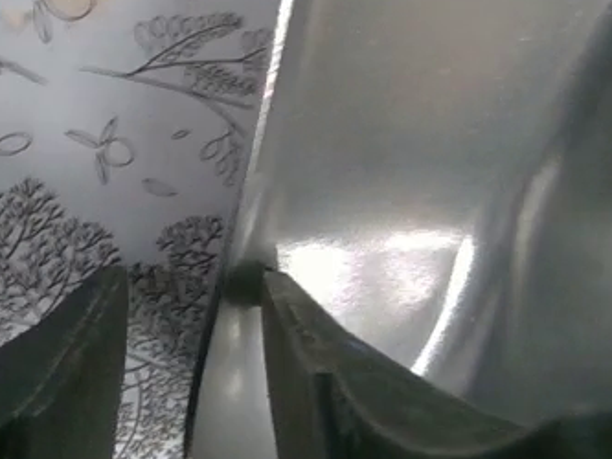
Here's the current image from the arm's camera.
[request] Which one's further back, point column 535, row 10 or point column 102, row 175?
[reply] point column 102, row 175
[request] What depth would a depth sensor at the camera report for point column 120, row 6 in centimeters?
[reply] 12.1 cm
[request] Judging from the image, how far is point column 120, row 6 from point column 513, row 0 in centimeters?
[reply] 6.4 cm
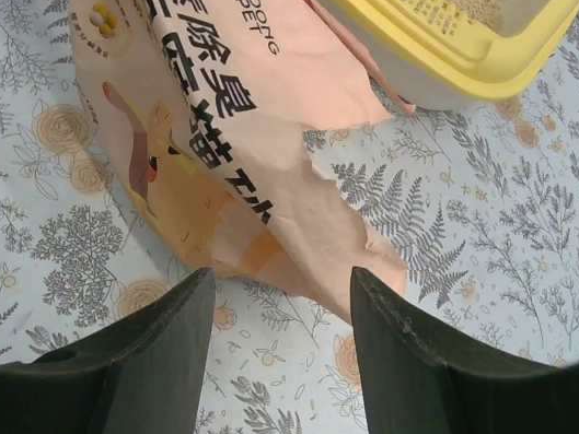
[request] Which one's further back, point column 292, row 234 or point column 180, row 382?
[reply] point column 292, row 234
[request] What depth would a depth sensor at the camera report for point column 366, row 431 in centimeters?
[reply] 33.1 cm
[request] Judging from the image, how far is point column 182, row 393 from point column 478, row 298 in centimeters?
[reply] 35.0 cm
